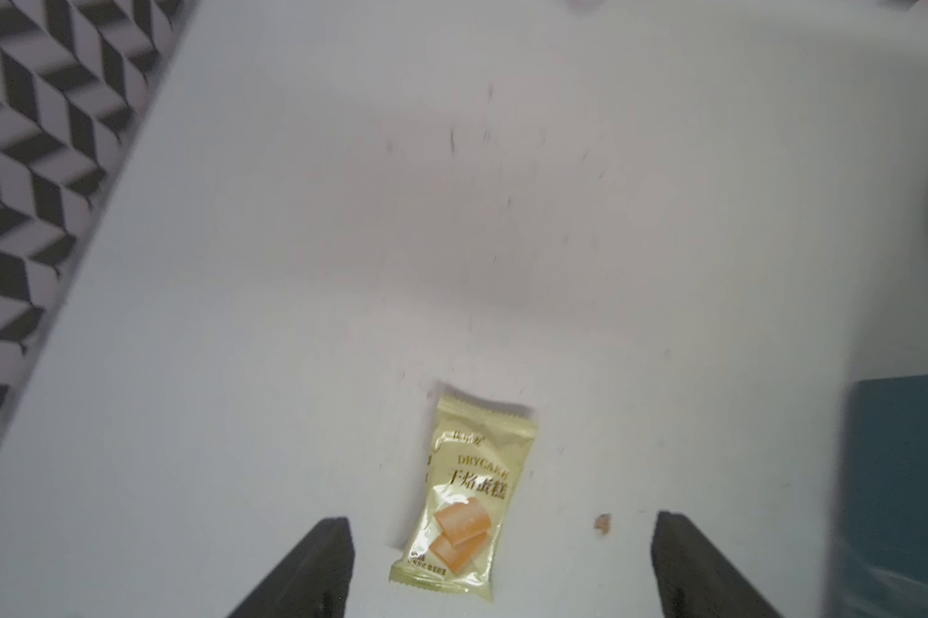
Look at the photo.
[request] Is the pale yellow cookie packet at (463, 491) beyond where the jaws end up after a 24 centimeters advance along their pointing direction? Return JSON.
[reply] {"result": false}
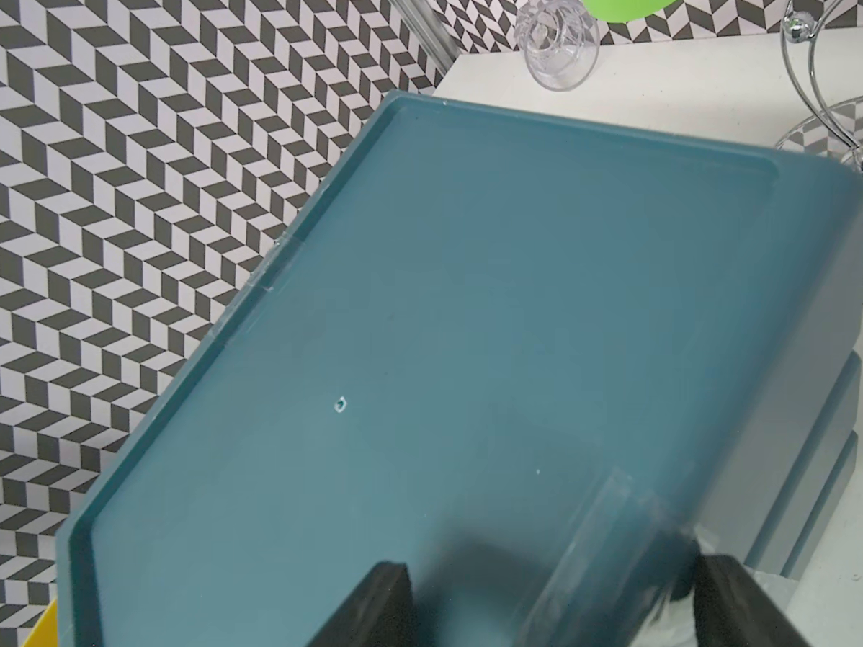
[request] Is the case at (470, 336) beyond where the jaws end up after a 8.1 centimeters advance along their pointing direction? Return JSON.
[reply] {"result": false}
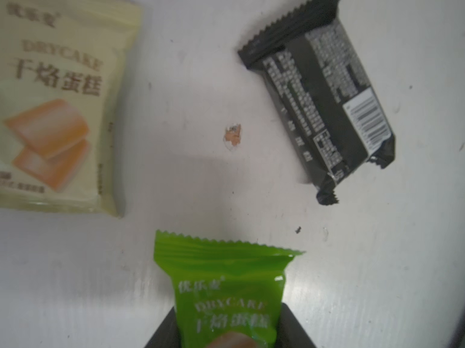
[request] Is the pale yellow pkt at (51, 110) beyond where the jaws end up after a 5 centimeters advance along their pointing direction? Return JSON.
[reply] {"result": false}
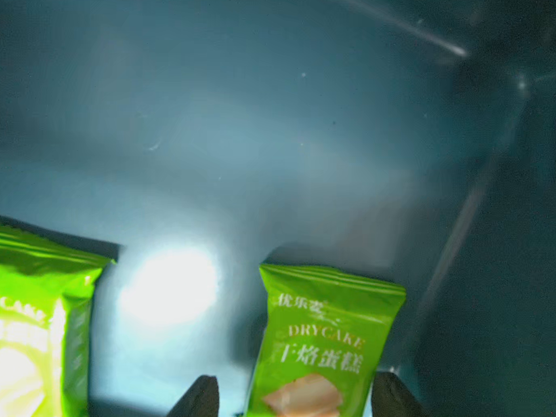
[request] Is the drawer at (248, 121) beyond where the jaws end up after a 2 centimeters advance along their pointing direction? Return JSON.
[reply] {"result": true}
